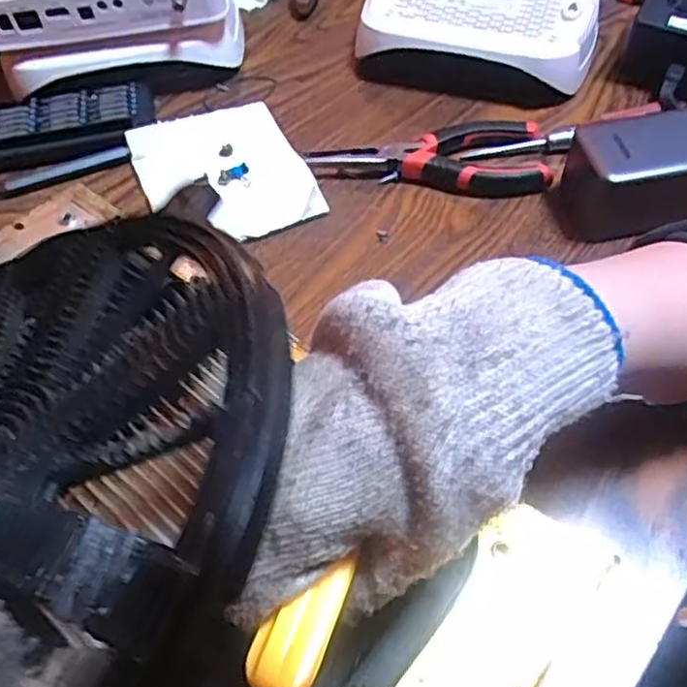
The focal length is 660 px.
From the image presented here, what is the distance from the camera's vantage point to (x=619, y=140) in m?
0.368

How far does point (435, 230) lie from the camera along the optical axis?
1.360 feet

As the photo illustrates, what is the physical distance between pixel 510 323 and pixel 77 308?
0.502ft

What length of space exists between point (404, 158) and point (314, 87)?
4.68 inches

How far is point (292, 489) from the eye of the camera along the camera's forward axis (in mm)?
184

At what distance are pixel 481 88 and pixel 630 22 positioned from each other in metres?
0.157

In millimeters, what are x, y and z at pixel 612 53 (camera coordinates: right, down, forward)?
(217, -233, 519)

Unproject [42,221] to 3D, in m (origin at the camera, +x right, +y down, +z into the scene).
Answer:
(-0.191, -0.078, 0.431)

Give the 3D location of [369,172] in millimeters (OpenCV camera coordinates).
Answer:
(18, -113, 436)

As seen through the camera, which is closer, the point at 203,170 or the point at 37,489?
the point at 37,489

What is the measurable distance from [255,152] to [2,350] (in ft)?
0.834

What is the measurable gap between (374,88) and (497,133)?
107mm

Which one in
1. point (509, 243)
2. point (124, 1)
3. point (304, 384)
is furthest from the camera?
point (124, 1)

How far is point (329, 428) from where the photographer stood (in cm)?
18.6

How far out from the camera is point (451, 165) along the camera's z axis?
42.0 cm

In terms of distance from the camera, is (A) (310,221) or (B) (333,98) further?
(B) (333,98)

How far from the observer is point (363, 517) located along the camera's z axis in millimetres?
183

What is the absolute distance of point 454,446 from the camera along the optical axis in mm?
179

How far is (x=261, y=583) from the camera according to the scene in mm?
190

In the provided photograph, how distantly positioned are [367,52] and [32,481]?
0.402 meters

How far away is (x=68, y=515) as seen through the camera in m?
0.176

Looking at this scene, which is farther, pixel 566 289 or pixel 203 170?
pixel 203 170

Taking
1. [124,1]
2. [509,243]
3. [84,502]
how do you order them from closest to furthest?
[84,502], [509,243], [124,1]
